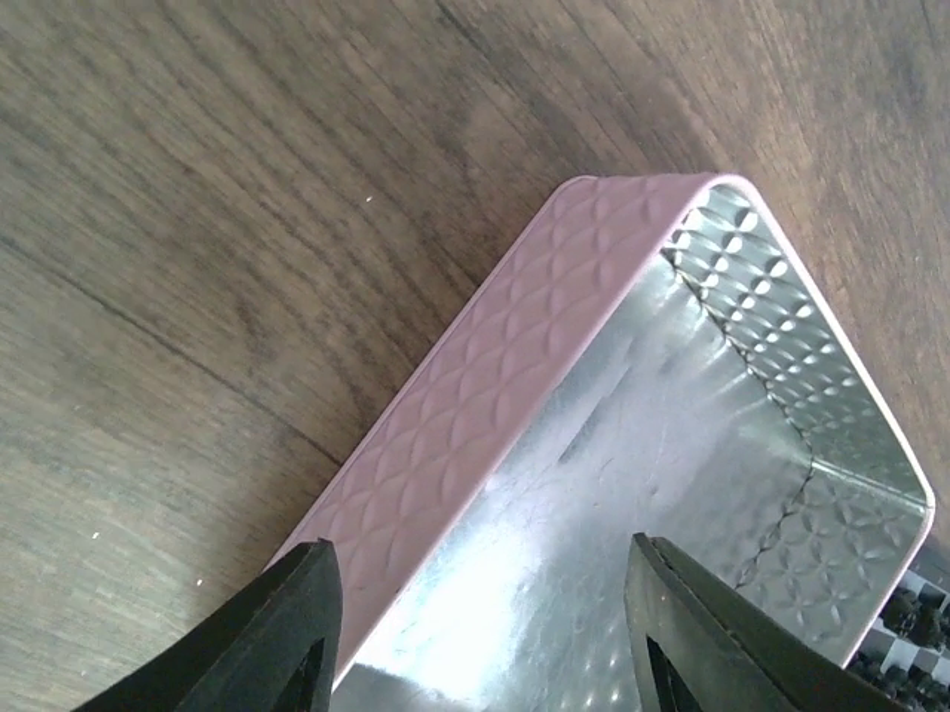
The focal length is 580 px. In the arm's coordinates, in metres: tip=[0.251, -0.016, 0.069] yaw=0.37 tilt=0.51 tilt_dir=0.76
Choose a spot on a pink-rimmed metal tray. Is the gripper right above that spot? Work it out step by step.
Pink-rimmed metal tray: at (650, 374)
Spot straight below the gripper: (434, 515)
Offset right in the picture ~ 0.094 m
Offset up in the picture ~ 0.007 m
Picture right, in the arm's axes = (cos(yaw), sin(yaw)) = (cos(0.37), sin(0.37)) = (0.932, 0.362)
Picture up, in the arm's axes = (-sin(yaw), cos(yaw)) = (-0.362, 0.932)
Move = offset right * picture right + offset up * picture up = 0.094 * (0.932, 0.362) + 0.007 * (-0.362, 0.932) = (0.085, 0.041) m
Target = tip + move = (0.251, -0.016) + (0.085, 0.041) = (0.336, 0.025) m
Distance to move = sqrt(0.085**2 + 0.041**2) = 0.094 m
Lined up (within 0.02 m)? 0.094 >= 0.02, so no
